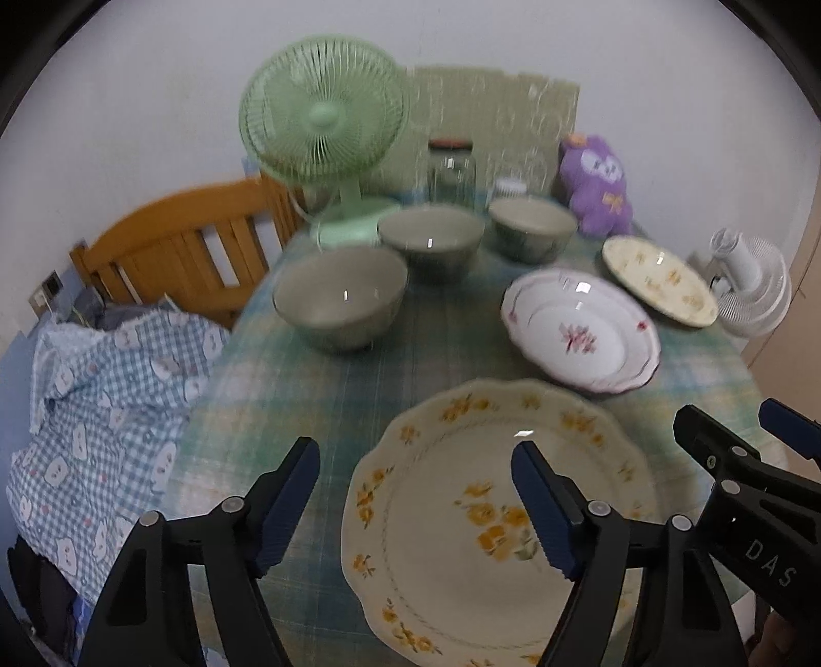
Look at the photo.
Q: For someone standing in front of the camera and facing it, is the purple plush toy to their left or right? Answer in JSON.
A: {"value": "left"}
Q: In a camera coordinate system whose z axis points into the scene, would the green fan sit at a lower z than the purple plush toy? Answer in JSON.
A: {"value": "yes"}
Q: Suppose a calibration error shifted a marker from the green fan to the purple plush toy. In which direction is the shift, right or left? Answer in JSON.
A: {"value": "right"}
